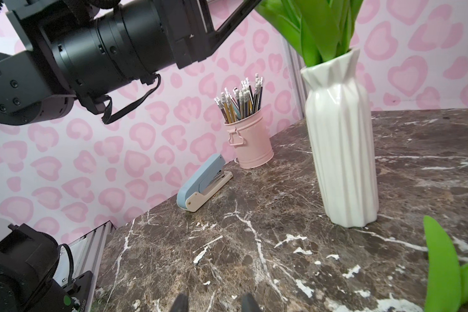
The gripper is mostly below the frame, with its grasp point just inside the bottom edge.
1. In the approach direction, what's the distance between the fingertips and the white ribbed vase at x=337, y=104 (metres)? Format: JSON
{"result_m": 0.150}
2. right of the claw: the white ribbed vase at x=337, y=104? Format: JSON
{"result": true}
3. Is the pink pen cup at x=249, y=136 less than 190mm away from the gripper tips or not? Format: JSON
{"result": false}
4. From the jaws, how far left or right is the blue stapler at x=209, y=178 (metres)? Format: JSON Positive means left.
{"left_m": 0.010}
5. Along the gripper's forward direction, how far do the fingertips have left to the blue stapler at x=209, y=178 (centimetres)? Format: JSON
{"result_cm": 37.3}
